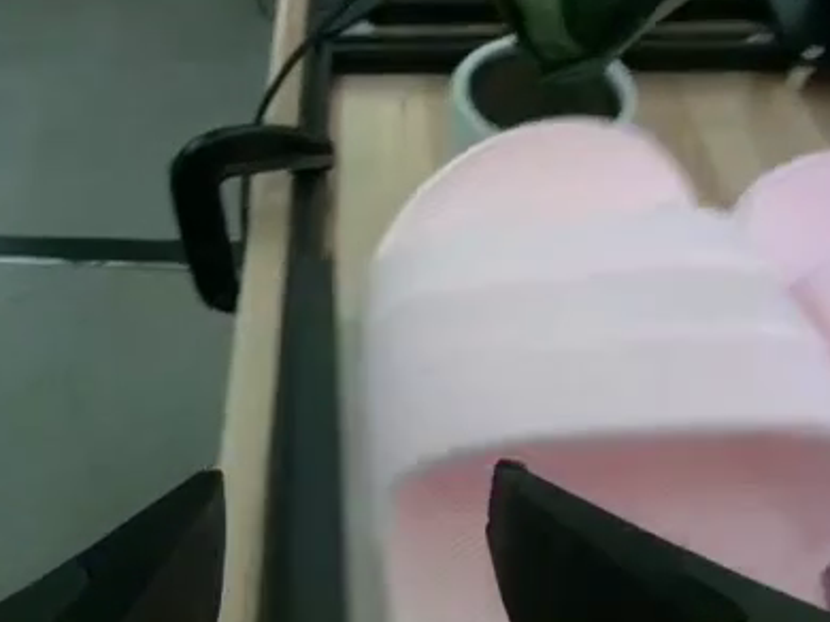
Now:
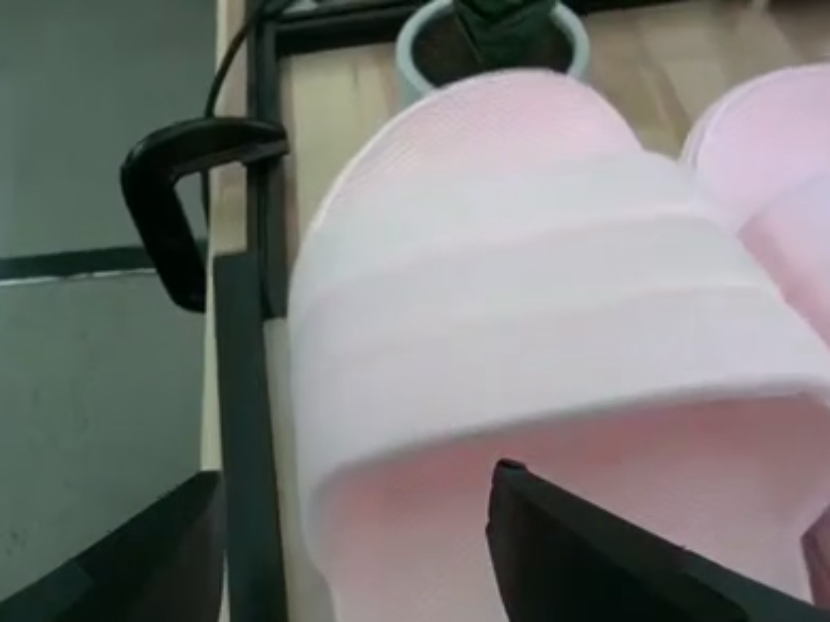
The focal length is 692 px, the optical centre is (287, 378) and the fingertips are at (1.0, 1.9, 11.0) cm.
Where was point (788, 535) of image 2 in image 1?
[811, 566]
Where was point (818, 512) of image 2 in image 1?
out of view
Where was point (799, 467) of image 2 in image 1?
out of view
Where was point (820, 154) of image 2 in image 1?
out of view
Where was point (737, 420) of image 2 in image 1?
[772, 455]
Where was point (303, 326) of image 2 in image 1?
[370, 336]
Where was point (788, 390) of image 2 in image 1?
[824, 433]
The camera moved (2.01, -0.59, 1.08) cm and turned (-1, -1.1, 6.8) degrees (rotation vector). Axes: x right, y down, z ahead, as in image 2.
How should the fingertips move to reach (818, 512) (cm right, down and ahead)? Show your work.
In image 1: out of view, so can't triangulate
Depth ≈ 11.9 cm
Right of the camera ≈ 9.3 cm
Down from the camera ≈ 2.3 cm
From the fingertips = (right, down, depth) - fingertips = (9.3, 2.3, 11.9) - (1.0, 1.9, 11.0) = (8.3, 0.4, 0.9) cm
If I closed now, would that point be between the fingertips? no
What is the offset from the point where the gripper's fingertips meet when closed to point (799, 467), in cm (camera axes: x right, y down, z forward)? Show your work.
In image 1: out of view, so can't triangulate
Depth ≈ 11.5 cm
Right of the camera = (x - centre x) * depth / focal length = (799 - 287) * 11.5 / 692 = 8.5 cm
Down from the camera = (y - centre y) * depth / focal length = (467 - 378) * 11.5 / 692 = 1.5 cm
From the fingertips = (right, down, depth) - fingertips = (8.5, 1.5, 11.5) - (1.0, 1.9, 11.0) = (7.5, -0.4, 0.5) cm
If I closed now, would that point be between the fingertips? no
